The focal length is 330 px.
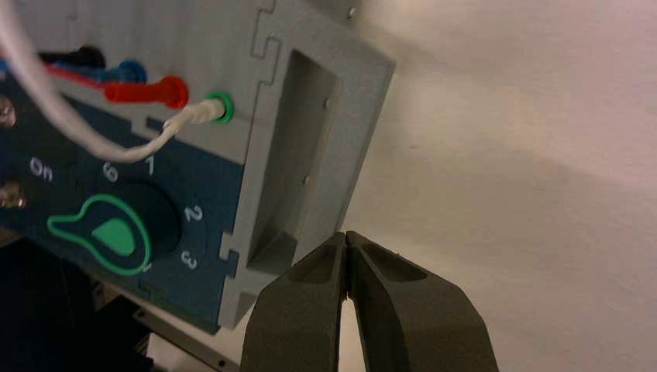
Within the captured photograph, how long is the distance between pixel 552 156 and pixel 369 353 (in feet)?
0.509

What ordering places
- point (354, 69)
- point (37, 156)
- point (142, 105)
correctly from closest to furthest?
point (354, 69)
point (142, 105)
point (37, 156)

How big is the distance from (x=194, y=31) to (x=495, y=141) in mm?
166

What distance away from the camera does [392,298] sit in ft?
0.257

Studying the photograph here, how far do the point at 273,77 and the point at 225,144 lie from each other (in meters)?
0.036

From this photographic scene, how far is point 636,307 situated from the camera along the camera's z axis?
19.4 centimetres

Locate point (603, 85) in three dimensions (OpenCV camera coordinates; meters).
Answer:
(0.142, -0.052, 0.166)

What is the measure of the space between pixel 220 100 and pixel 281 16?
0.040m

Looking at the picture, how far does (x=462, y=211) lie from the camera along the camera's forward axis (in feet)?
0.684

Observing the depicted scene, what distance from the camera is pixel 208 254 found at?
16.3cm

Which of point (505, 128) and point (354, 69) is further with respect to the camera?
point (505, 128)

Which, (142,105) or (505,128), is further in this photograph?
(505,128)

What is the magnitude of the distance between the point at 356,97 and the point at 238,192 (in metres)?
0.067

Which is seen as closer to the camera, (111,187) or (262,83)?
(262,83)

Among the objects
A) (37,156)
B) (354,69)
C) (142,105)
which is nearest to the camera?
(354,69)

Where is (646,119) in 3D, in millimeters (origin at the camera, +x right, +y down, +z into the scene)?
(163, -34, 165)

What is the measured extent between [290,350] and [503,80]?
7.03 inches

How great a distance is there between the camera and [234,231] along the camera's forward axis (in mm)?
154

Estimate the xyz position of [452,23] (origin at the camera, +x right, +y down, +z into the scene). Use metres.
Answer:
(0.070, -0.090, 0.178)

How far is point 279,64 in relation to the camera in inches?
4.88

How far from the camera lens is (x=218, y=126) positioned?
0.139 meters

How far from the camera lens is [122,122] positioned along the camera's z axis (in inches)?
6.03

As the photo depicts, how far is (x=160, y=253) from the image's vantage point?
6.16 inches
